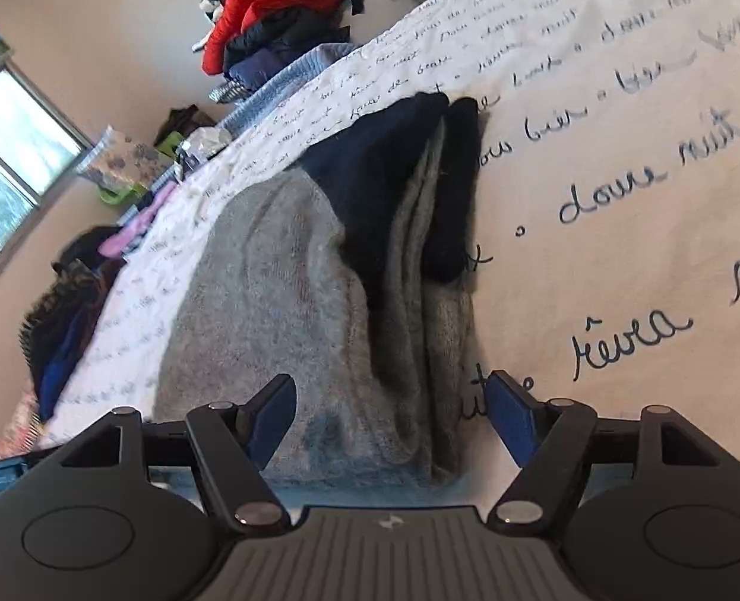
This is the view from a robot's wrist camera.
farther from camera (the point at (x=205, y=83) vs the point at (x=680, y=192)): The point at (x=205, y=83)
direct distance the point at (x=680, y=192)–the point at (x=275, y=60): 1810 millimeters
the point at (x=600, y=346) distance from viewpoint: 129 millimeters
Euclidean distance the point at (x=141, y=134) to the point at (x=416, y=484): 3185 millimeters
